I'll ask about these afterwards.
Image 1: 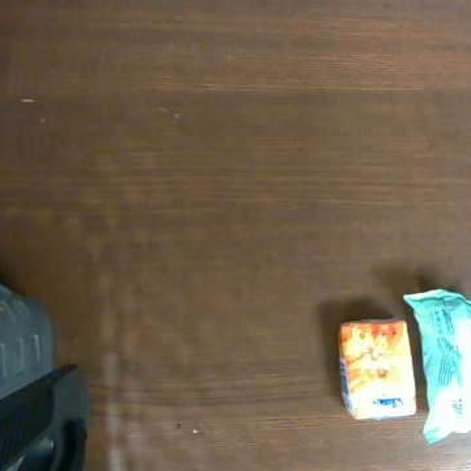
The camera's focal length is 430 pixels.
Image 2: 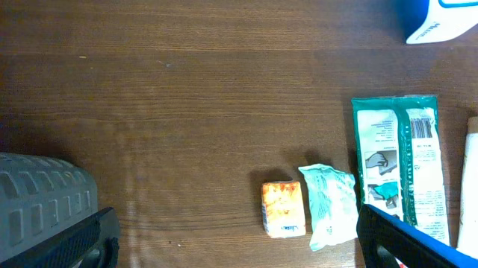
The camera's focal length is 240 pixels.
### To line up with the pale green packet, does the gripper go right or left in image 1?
right

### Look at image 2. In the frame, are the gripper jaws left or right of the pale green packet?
left

